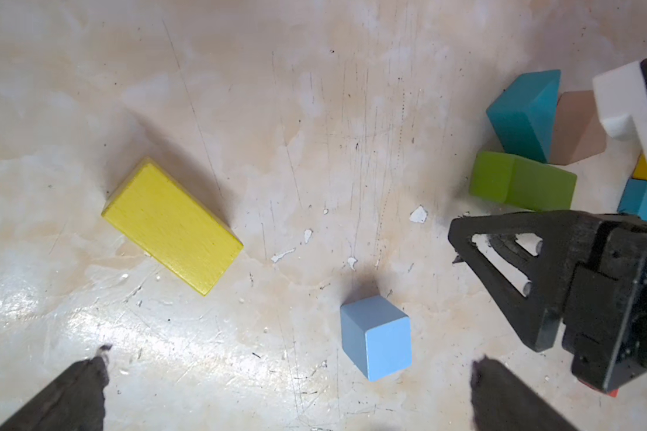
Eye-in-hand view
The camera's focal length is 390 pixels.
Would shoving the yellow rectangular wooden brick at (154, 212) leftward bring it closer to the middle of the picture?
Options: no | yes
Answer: no
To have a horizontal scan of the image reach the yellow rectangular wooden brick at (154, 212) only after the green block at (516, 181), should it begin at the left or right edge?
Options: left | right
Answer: right
